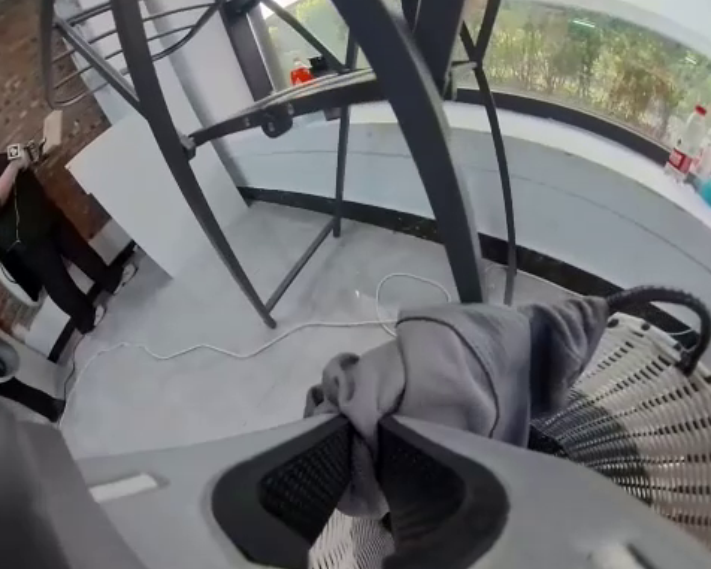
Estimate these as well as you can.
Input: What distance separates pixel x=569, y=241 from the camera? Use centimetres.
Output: 45.2 centimetres
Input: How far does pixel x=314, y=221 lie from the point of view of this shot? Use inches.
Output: 39.5 inches
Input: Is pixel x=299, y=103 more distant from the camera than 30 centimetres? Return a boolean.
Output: False
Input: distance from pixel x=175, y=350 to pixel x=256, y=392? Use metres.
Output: 0.451 metres
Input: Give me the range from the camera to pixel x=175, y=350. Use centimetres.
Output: 72.2 centimetres
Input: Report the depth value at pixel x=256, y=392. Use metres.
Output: 0.563 metres
